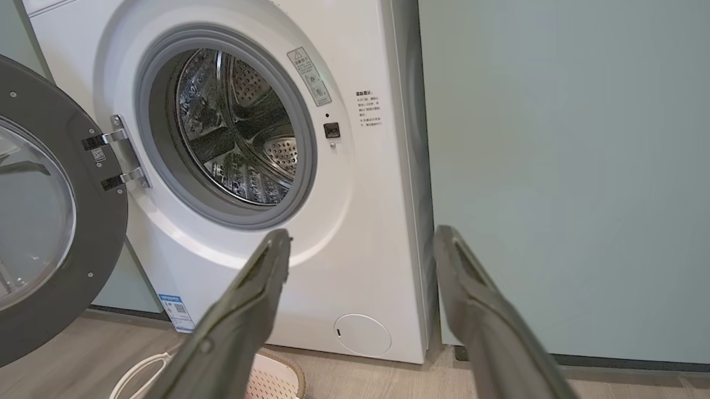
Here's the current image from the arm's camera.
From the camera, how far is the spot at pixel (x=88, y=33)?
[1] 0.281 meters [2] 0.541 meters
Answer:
2
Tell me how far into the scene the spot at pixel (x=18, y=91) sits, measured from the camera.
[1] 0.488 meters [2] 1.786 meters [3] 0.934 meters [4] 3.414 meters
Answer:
1
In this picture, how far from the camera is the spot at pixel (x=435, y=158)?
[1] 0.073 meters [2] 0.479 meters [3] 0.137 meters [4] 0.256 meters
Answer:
2
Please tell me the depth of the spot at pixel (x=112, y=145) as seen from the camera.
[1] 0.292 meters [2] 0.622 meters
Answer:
2
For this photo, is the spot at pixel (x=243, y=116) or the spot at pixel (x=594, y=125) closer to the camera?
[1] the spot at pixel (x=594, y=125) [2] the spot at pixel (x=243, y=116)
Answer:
1
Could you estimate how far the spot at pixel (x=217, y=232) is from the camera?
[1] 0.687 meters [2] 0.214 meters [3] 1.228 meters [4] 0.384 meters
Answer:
1
